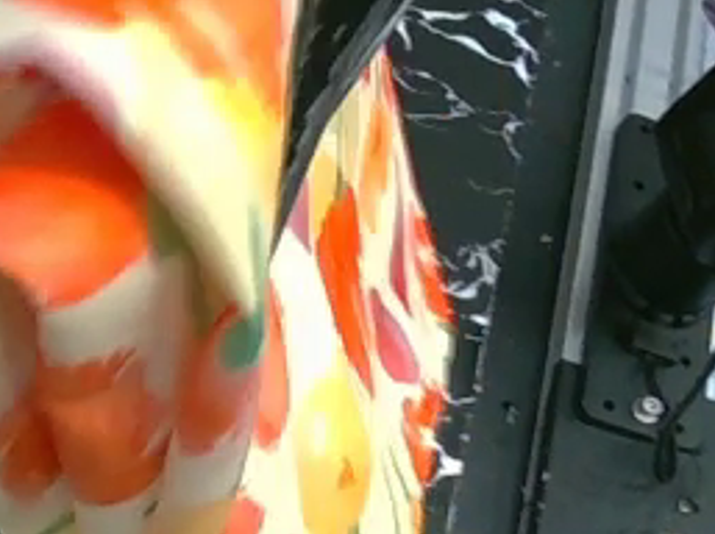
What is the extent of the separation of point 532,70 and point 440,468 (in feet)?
0.860

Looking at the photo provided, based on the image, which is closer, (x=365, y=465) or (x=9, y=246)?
(x=9, y=246)

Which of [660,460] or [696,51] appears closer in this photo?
[660,460]

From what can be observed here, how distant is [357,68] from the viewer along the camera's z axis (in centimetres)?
14.2

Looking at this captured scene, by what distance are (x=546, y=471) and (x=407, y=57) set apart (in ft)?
0.835

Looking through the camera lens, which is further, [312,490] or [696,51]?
[696,51]

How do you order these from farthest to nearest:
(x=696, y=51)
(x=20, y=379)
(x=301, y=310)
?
(x=696, y=51) → (x=301, y=310) → (x=20, y=379)

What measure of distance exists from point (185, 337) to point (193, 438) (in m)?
0.017

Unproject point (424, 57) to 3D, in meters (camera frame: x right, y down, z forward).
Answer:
(0.038, -0.119, 0.651)

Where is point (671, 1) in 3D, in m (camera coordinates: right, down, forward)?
(0.200, -0.167, 0.726)

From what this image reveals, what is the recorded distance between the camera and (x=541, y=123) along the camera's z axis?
65.4cm

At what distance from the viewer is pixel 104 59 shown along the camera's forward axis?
3.77 inches

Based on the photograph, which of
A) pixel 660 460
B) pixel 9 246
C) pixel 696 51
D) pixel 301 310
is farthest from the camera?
pixel 696 51

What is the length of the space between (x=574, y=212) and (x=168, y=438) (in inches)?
20.71

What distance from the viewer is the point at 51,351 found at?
10.5 cm

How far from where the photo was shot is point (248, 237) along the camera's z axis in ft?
0.350

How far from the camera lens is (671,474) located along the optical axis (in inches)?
22.01

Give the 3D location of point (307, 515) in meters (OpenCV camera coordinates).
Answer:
(-0.009, 0.042, 0.180)

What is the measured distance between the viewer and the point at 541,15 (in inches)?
27.24

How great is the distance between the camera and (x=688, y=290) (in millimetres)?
573

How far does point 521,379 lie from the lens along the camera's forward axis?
0.571m

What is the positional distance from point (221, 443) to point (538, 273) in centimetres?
49.3

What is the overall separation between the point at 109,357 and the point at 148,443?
0.019 m
